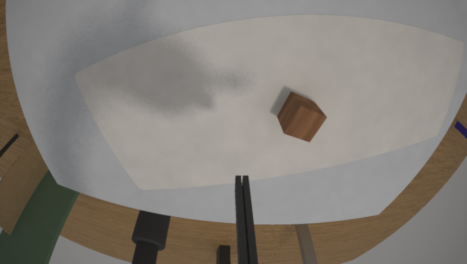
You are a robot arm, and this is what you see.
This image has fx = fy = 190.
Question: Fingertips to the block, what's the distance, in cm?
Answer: 8.1 cm

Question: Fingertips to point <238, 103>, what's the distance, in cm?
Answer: 8.9 cm

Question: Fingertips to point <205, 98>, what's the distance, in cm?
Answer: 9.5 cm

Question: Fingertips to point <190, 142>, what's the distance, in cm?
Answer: 10.8 cm

